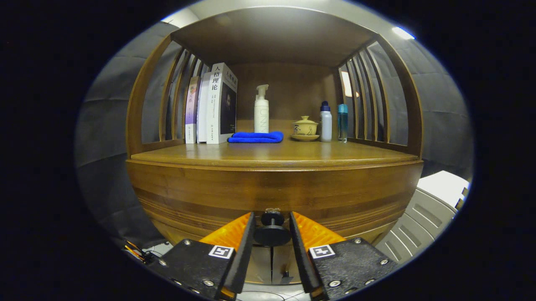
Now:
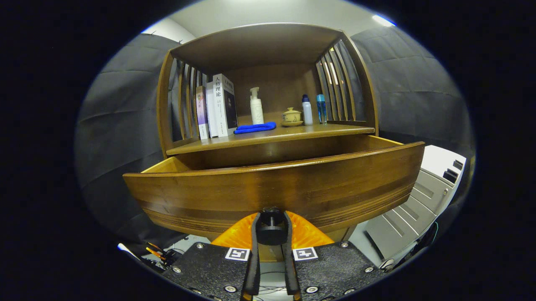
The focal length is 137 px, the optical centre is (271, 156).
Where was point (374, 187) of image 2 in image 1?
moved
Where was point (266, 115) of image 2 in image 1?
[273, 122]
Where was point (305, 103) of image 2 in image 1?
[324, 113]
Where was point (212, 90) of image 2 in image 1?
[208, 82]
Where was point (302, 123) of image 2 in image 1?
[317, 138]
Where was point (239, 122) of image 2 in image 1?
[237, 127]
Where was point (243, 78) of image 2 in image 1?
[250, 74]
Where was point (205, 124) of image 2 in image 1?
[193, 125]
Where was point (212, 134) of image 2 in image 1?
[200, 139]
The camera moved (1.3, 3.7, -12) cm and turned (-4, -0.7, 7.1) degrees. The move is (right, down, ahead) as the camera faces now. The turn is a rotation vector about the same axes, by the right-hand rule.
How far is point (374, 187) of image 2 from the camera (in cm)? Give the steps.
Match in image 1: it moved, so can't triangulate
Depth by eye ≈ 15.1 cm
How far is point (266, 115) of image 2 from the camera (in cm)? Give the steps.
Match in image 1: (273, 122)
Lens distortion: too large to triangulate
Depth by eye ≈ 58.3 cm
